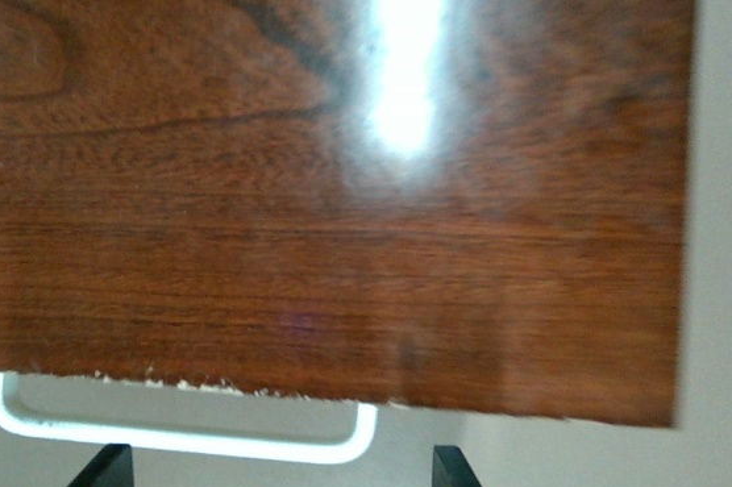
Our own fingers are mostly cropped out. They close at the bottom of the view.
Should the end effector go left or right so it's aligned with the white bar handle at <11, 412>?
left
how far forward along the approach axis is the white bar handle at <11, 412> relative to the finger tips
0.052 m
